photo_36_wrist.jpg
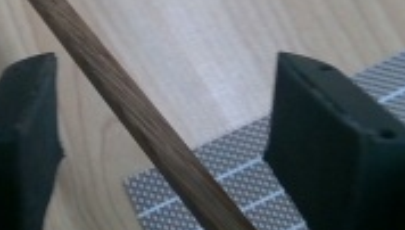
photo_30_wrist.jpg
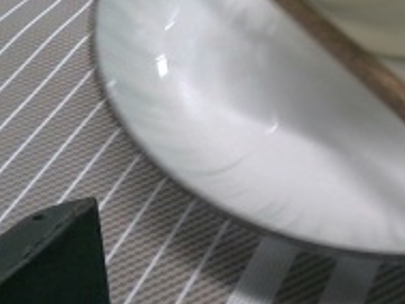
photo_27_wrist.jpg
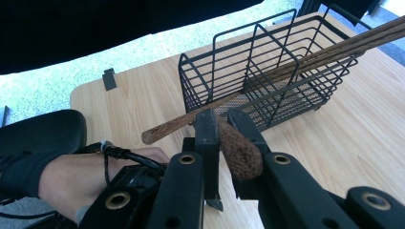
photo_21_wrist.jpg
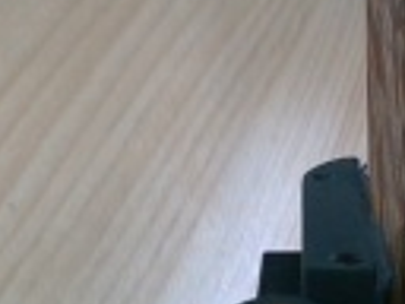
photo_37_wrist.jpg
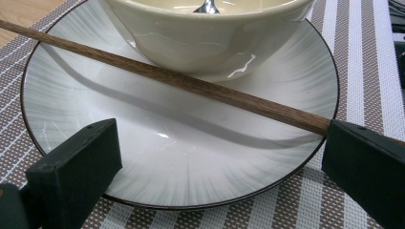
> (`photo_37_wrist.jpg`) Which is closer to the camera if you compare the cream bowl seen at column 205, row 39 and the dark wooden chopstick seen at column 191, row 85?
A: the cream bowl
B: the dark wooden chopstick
A
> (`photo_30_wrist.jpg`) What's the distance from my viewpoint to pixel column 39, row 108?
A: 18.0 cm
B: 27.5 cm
A
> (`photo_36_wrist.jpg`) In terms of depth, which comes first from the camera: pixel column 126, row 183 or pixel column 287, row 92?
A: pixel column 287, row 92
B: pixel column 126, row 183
A
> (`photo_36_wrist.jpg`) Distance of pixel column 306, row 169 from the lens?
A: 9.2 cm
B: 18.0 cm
A
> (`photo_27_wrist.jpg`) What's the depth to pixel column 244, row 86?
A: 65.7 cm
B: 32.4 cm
B
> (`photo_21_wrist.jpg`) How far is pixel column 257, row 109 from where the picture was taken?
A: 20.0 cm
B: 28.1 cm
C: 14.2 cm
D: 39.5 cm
A
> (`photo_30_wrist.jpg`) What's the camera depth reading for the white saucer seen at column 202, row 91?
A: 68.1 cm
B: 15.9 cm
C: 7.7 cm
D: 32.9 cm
B
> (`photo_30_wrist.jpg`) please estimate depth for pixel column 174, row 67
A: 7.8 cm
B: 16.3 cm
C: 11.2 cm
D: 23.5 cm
B
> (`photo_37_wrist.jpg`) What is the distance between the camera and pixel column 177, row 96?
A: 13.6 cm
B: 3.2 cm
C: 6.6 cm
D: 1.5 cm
A
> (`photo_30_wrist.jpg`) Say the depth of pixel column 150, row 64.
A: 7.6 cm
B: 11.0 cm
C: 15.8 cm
C
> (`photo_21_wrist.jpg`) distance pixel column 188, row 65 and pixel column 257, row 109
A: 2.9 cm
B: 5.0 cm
A
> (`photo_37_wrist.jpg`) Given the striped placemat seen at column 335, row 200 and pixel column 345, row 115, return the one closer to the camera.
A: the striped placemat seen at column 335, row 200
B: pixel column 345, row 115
A
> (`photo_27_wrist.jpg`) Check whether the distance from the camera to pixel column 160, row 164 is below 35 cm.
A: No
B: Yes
B
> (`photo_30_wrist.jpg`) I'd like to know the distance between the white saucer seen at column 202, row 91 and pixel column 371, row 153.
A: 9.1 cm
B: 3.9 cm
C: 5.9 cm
C
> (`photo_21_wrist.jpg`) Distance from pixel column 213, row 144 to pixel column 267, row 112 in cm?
1.8 cm
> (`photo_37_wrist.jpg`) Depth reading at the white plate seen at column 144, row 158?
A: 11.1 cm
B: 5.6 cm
A
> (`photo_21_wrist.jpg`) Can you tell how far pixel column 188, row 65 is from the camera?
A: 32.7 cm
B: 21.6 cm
B
